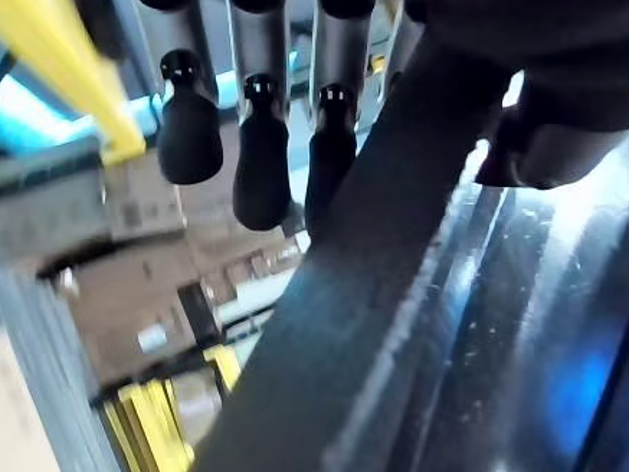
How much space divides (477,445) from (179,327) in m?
1.64

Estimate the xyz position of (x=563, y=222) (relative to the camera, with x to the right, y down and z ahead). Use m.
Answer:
(0.102, -0.006, 0.191)

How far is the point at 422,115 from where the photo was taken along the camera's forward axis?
0.340 feet

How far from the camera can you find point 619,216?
0.670ft

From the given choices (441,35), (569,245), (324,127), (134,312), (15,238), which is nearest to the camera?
(441,35)

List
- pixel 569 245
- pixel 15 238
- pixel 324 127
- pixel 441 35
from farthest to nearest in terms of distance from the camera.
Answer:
1. pixel 15 238
2. pixel 569 245
3. pixel 324 127
4. pixel 441 35

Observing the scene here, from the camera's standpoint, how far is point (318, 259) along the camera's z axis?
0.10 meters

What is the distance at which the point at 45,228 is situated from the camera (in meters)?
1.29

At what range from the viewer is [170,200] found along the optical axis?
1.39 m

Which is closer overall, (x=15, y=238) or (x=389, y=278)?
(x=389, y=278)

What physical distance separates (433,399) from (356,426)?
3.4 centimetres

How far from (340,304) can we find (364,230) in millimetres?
17

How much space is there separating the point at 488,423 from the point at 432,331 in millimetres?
77

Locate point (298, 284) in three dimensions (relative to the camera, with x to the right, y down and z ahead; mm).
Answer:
(-4, 11, 99)

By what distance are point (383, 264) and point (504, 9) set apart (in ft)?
0.17

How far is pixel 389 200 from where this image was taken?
98 mm

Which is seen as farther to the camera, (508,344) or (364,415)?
(508,344)

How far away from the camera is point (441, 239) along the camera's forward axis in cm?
10.0

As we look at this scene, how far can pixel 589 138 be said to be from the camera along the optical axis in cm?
9.8

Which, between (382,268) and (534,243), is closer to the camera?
(382,268)

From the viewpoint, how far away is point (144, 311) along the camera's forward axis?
1645mm

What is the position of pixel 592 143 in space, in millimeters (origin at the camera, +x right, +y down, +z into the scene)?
(60, -20, 100)
